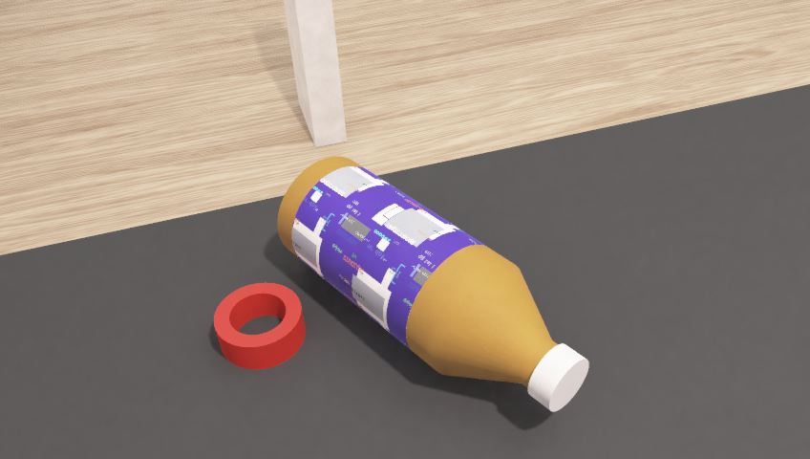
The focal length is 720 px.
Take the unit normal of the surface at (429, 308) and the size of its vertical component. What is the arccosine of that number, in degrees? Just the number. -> 52
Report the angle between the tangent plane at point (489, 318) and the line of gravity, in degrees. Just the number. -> 51
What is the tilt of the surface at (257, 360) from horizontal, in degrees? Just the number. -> 90
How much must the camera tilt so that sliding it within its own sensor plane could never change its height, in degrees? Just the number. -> 49
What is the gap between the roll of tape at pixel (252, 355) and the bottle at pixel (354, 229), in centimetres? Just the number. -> 1.8
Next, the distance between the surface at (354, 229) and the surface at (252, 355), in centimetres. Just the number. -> 8.9
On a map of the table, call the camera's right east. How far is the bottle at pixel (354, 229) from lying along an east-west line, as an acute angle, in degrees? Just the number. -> 48
